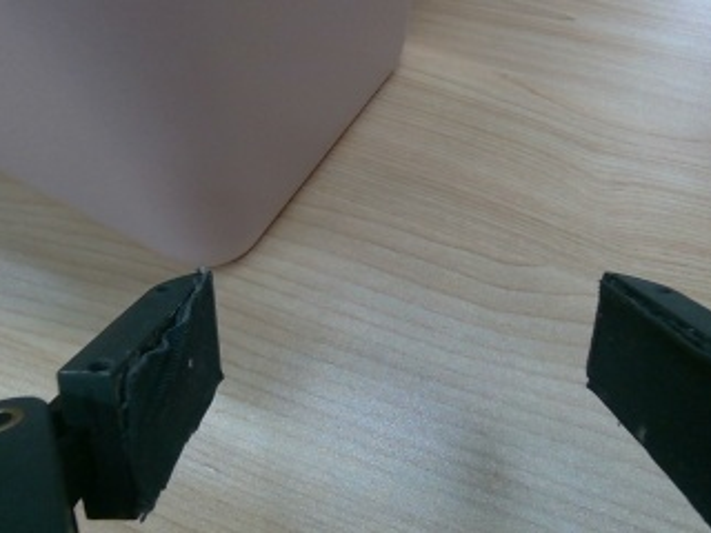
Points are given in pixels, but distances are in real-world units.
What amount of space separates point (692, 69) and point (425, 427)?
8.21 inches

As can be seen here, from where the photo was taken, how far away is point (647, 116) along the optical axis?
202 mm

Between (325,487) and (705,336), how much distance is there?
96mm

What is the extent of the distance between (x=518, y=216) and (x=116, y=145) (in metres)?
0.13

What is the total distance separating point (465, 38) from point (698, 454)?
0.21 meters

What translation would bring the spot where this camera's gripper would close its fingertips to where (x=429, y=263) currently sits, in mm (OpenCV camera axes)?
(15, -8, 52)

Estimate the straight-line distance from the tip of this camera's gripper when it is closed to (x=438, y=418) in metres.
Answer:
0.05

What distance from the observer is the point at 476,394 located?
141 millimetres

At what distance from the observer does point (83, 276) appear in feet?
0.53

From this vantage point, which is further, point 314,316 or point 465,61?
point 465,61

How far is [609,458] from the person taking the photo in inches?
5.18

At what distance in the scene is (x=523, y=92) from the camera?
0.689 feet

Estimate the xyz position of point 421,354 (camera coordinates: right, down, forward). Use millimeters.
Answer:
(20, 27, 147)

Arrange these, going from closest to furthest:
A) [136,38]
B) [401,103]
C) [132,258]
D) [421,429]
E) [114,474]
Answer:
[114,474] → [136,38] → [421,429] → [132,258] → [401,103]

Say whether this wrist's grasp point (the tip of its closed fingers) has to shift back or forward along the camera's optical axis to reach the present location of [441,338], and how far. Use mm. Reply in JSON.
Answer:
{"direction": "forward", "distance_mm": 38}

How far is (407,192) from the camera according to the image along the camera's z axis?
0.18 metres

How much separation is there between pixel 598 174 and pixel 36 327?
0.670 feet

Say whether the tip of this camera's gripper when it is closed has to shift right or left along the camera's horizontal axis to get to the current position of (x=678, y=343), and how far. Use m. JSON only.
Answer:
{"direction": "right", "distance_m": 0.038}

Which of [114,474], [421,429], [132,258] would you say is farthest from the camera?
[132,258]

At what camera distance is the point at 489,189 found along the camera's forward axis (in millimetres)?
181

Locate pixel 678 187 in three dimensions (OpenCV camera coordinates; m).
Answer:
(0.124, -0.030, 0.182)

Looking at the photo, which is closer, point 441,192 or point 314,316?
point 314,316

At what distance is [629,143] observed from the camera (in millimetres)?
194

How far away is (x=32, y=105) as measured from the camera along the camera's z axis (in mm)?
118

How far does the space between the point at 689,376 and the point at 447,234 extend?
105mm

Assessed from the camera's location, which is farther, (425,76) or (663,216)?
(425,76)

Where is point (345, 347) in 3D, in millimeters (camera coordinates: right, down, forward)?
(-3, 25, 148)
